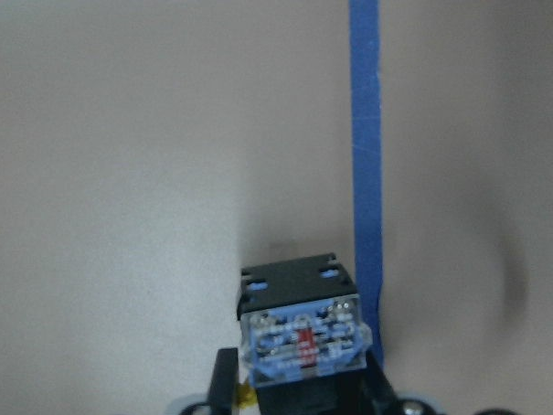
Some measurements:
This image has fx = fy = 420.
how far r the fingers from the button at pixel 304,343 Distance is 45 millimeters.
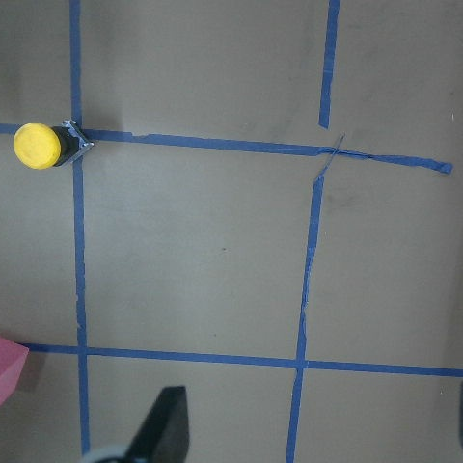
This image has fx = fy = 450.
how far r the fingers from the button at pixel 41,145 Distance is 328 millimeters.
